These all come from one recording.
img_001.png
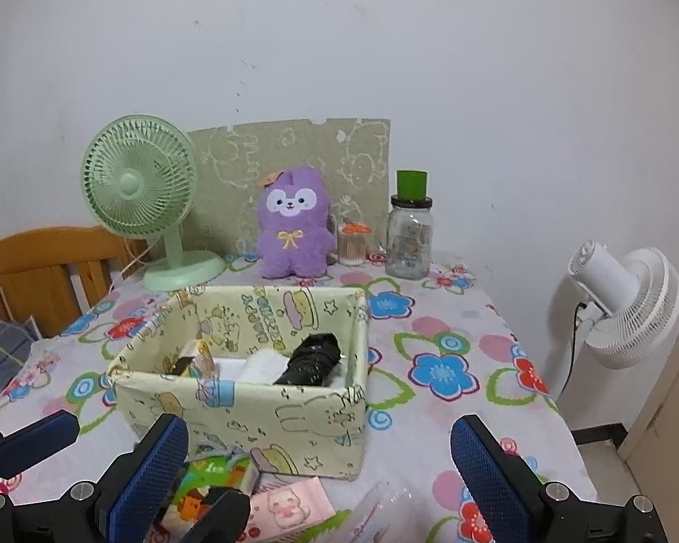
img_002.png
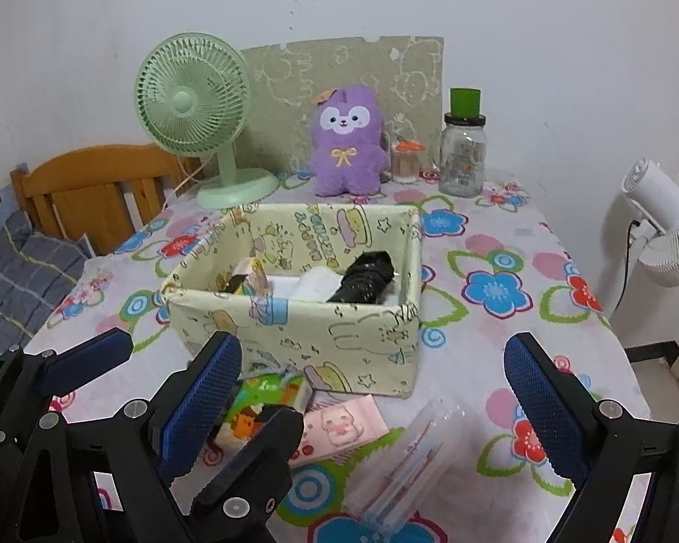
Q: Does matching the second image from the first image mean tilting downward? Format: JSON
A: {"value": "yes"}
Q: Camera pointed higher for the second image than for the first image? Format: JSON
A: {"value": "no"}
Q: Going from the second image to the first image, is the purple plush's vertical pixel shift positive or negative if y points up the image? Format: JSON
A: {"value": "negative"}
